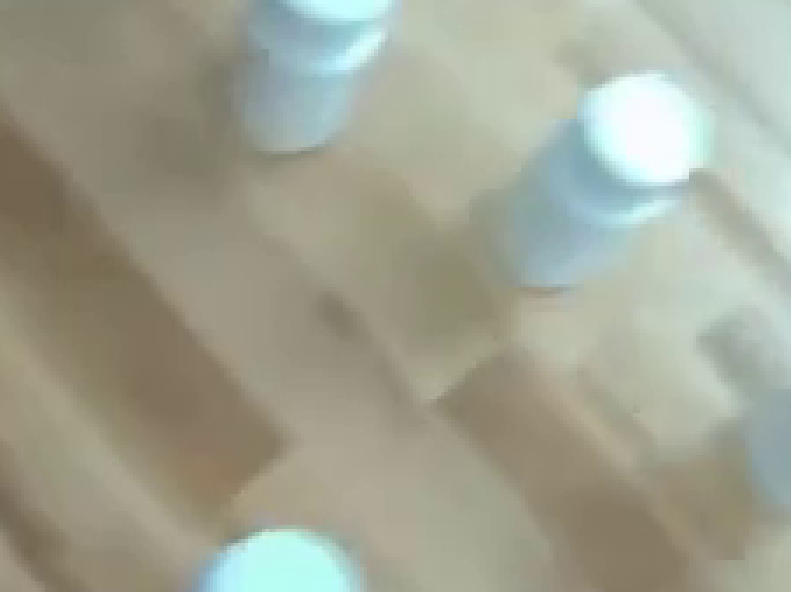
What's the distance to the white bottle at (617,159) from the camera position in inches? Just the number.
12.7

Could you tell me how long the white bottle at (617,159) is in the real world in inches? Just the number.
3.0

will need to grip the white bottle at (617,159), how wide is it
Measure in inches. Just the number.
1.4

